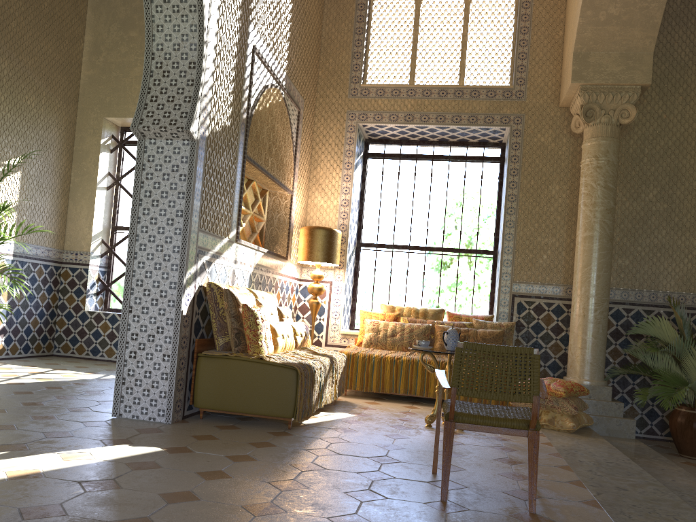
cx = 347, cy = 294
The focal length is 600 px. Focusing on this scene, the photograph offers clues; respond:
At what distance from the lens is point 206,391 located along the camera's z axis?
22.4ft

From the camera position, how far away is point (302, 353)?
26.4 feet

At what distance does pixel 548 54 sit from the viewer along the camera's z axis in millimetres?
10865

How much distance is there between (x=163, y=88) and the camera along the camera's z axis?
665 cm

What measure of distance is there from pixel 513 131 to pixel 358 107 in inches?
115

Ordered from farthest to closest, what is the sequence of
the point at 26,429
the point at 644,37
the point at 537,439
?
1. the point at 644,37
2. the point at 26,429
3. the point at 537,439

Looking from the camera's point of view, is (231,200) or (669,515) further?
(231,200)

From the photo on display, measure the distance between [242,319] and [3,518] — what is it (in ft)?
12.2

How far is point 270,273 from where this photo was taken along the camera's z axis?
378 inches

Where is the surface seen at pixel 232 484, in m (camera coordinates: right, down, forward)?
(-0.86, 1.42, 4.49)

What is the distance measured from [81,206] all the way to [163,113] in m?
6.77

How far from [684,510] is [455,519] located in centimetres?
209

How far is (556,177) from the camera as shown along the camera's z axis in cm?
1073

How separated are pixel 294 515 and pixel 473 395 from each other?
159cm

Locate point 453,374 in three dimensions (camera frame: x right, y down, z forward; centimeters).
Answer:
(81, 61, 459)

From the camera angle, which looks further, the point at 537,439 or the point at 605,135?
the point at 605,135

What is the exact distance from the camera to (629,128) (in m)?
10.6

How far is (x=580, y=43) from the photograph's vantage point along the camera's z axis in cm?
962

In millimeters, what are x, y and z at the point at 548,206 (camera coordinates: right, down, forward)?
(3584, -1564, 10740)

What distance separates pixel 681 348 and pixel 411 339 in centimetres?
405

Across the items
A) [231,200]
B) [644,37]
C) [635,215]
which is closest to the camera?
[231,200]

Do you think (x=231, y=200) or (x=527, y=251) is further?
(x=527, y=251)

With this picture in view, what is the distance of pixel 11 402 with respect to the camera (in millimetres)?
6988
